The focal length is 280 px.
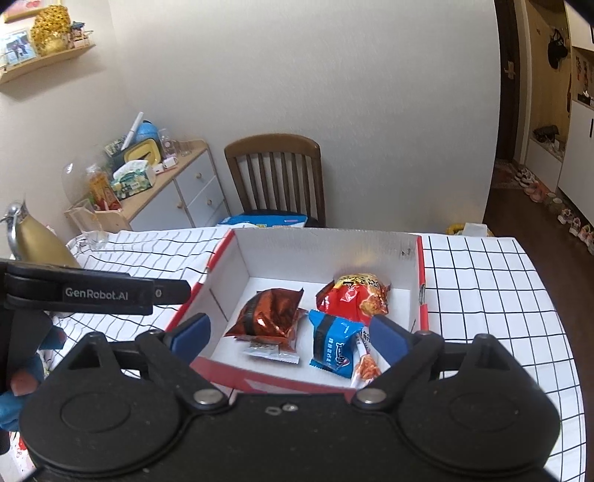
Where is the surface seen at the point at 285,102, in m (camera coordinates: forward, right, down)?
(0.973, -0.022, -0.589)

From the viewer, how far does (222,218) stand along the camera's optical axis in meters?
1.30

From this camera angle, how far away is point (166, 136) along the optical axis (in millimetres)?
1054

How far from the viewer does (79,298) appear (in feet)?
0.35

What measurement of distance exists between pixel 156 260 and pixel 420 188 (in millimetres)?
1058

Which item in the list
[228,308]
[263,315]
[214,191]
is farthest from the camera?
[214,191]

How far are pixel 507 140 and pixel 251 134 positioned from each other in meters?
2.65

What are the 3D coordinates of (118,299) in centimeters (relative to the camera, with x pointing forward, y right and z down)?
(13.3, -9.8, 2.7)

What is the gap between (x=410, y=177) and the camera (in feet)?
3.51

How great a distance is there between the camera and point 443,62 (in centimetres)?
72.0

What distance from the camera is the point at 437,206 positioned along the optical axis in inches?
44.37

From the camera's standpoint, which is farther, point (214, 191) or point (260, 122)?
point (214, 191)

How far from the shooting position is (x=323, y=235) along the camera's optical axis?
383mm

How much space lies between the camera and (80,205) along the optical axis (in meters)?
0.70

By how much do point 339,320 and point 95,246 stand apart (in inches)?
29.16

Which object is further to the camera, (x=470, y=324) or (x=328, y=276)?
(x=328, y=276)

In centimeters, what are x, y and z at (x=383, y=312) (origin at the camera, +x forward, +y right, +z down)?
(31.3, 11.1, 7.1)

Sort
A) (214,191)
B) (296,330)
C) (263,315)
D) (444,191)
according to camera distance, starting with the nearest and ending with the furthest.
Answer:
(263,315) < (296,330) < (444,191) < (214,191)

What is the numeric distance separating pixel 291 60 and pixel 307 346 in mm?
980

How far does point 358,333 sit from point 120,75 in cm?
141.3

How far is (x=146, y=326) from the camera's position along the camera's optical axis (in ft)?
1.41

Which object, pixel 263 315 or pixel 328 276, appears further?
pixel 328 276

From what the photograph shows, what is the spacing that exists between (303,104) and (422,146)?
0.51 meters
